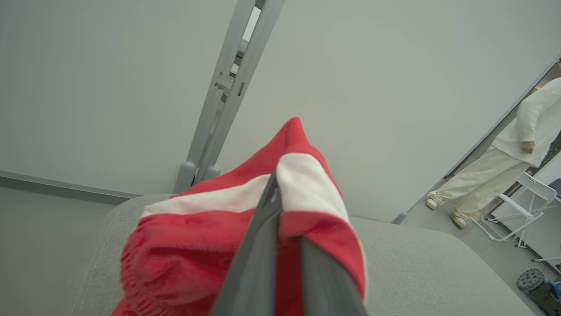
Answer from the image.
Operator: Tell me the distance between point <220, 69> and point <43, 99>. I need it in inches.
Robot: 14.9 inches
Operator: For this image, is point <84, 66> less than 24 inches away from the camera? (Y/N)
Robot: Y
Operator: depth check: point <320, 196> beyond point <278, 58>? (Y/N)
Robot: N
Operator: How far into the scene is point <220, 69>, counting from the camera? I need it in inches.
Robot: 19.2 inches
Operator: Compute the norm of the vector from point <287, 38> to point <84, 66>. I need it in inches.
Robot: 16.7 inches
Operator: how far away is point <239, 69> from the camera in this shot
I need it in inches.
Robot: 19.6 inches
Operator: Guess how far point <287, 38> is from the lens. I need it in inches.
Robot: 19.0 inches
